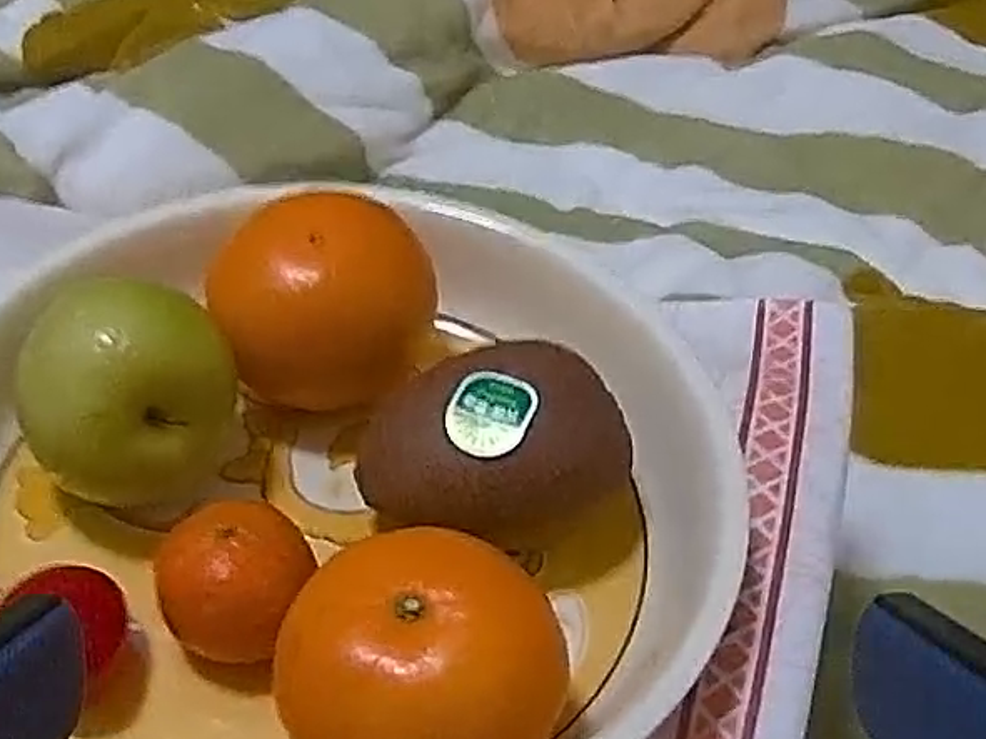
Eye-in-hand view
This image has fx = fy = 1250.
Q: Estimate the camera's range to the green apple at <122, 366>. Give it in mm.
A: 274 mm
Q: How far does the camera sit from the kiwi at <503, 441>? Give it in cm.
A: 27.3 cm
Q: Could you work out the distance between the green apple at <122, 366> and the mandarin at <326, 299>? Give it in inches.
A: 2.2 in
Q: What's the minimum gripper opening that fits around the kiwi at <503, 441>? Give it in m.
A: 0.060 m
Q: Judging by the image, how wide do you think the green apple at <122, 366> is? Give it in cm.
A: 5.3 cm
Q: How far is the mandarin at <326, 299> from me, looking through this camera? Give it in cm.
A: 30.5 cm
